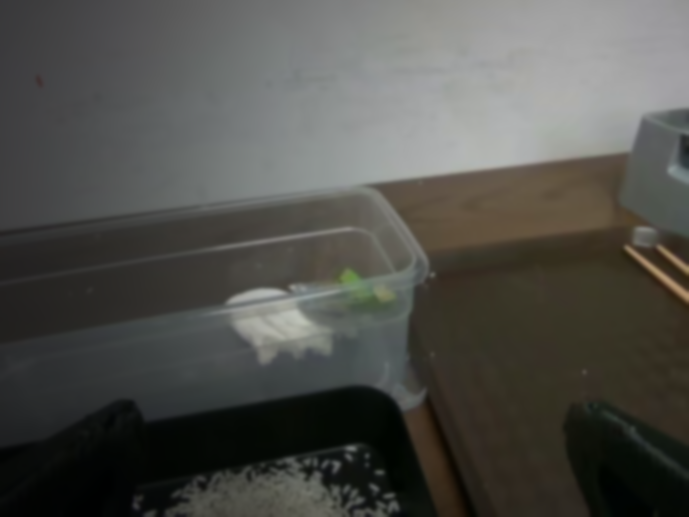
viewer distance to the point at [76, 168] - 548 mm
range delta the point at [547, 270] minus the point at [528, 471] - 169 mm
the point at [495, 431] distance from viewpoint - 281 mm
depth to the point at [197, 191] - 585 mm
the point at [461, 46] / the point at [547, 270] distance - 302 mm
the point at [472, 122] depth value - 605 mm
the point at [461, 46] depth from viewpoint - 558 mm
